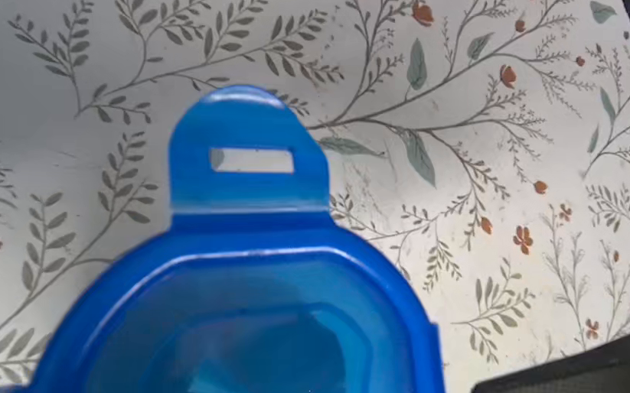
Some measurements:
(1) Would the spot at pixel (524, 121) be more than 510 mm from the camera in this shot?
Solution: no
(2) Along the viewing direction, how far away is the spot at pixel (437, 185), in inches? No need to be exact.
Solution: Close to 12 in.
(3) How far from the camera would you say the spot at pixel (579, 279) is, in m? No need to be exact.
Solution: It's about 0.34 m away.
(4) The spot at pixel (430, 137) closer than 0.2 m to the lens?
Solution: no
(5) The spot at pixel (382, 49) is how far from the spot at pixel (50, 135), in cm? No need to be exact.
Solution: Around 18 cm.
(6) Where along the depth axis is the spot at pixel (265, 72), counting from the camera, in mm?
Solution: 270 mm.
